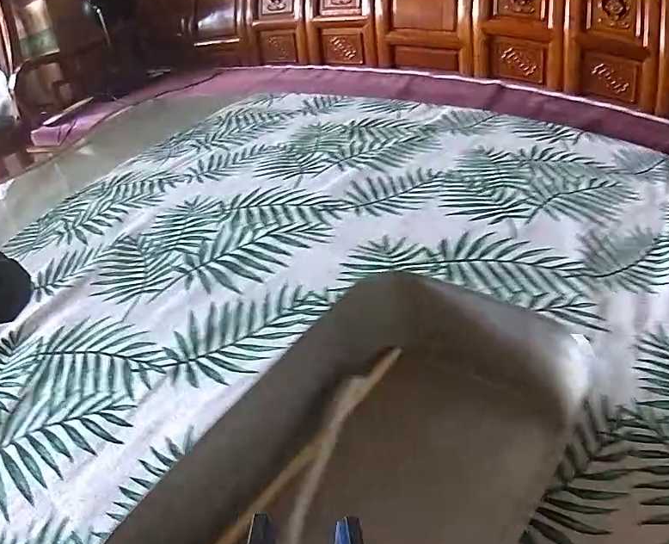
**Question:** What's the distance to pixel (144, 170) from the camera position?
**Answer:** 60.4 centimeters

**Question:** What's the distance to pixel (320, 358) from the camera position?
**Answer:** 24.9 centimeters

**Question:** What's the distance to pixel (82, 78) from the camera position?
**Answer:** 154.8 centimeters

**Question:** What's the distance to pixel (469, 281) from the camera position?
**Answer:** 34.0 centimeters

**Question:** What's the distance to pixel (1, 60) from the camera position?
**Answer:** 153.4 centimeters

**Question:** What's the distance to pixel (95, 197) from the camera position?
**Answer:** 56.0 centimeters

